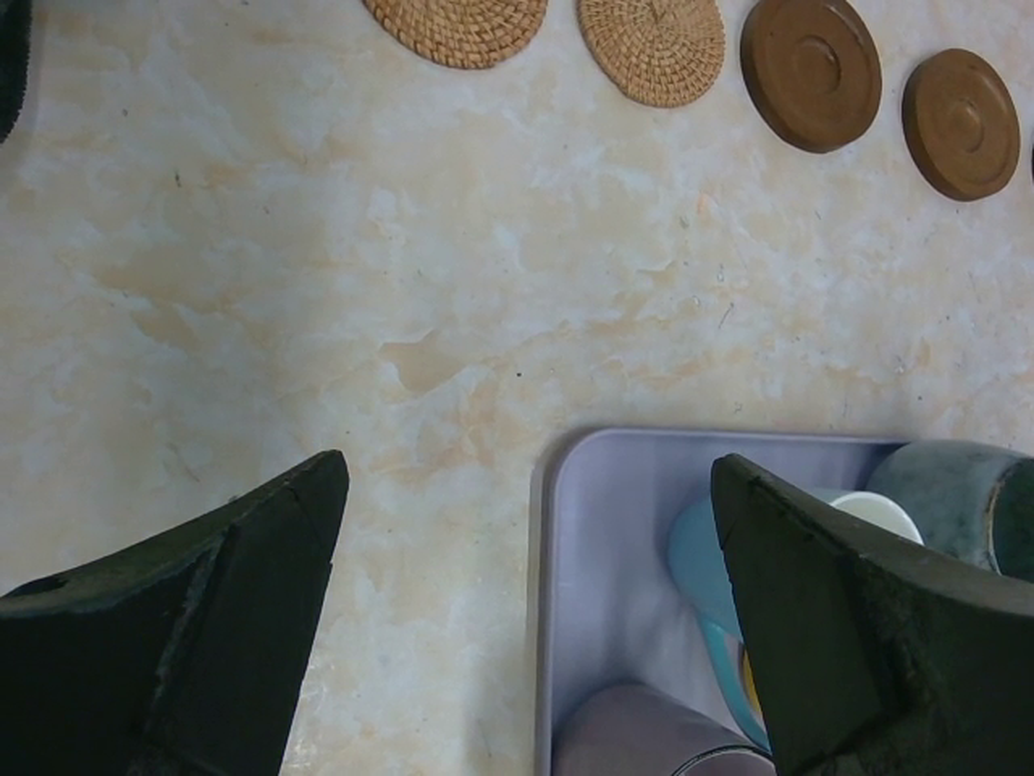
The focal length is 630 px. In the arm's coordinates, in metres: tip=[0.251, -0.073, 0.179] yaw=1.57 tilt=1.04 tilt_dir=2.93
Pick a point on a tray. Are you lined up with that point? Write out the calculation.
Tray: at (616, 621)
Where the gripper would land, going straight down: (415, 473)
Error right in the image ≈ 0.110 m
Error up in the image ≈ -0.078 m
Image right, in the arm's axes = (cos(yaw), sin(yaw)) = (cos(1.57), sin(1.57)) = (0.001, 1.000)
Image up, in the arm's axes = (-sin(yaw), cos(yaw)) = (-1.000, 0.001)
Move = error right × image right + error up × image up = 0.110 × (0.001, 1.000) + (-0.078) × (-1.000, 0.001) = (0.078, 0.110) m
Target = tip + move = (0.251, -0.073) + (0.078, 0.110) = (0.329, 0.037) m
Length of the move = √(0.078² + 0.110²) = 0.135 m
Lined up (within 0.02 m)? 0.135 ≥ 0.02, so no
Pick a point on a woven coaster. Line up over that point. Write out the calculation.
Woven coaster: at (658, 49)
Where the gripper would land, going straight down: (415, 473)
Error right in the image ≈ 0.133 m
Error up in the image ≈ 0.246 m
Image right, in the arm's axes = (cos(yaw), sin(yaw)) = (cos(1.57), sin(1.57)) = (0.001, 1.000)
Image up, in the arm's axes = (-sin(yaw), cos(yaw)) = (-1.000, 0.001)
Move = error right × image right + error up × image up = 0.133 × (0.001, 1.000) + 0.246 × (-1.000, 0.001) = (-0.246, 0.133) m
Target = tip + move = (0.251, -0.073) + (-0.246, 0.133) = (0.005, 0.060) m
Length of the move = √((-0.246)² + 0.133²) = 0.280 m
Already lined up (within 0.02 m)? 0.280 ≥ 0.02, so no
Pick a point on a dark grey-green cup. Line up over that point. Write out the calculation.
Dark grey-green cup: at (963, 492)
Where the gripper would land, going straight down: (415, 473)
Error right in the image ≈ 0.278 m
Error up in the image ≈ -0.010 m
Image right, in the arm's axes = (cos(yaw), sin(yaw)) = (cos(1.57), sin(1.57)) = (0.001, 1.000)
Image up, in the arm's axes = (-sin(yaw), cos(yaw)) = (-1.000, 0.001)
Move = error right × image right + error up × image up = 0.278 × (0.001, 1.000) + (-0.010) × (-1.000, 0.001) = (0.010, 0.278) m
Target = tip + move = (0.251, -0.073) + (0.010, 0.278) = (0.261, 0.205) m
Length of the move = √(0.010² + 0.278²) = 0.278 m
Already lined up (within 0.02 m)? 0.278 ≥ 0.02, so no
